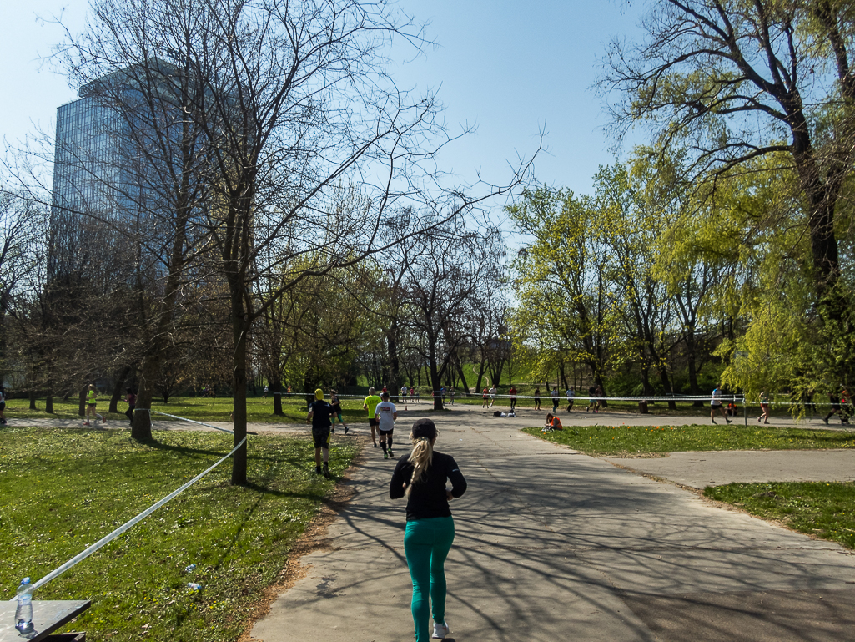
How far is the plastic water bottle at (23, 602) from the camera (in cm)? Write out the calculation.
Opposite edges: (23, 578), (26, 634)
Actual size ≈ 30.4 cm
Size in pixels = √((26 - 23)² + (634 - 578)²) = 56 px
Focal length ≈ 570 px
Depth = focal length · actual size / size in pixels = 570 · 30.4 / 56 = 309.4 cm
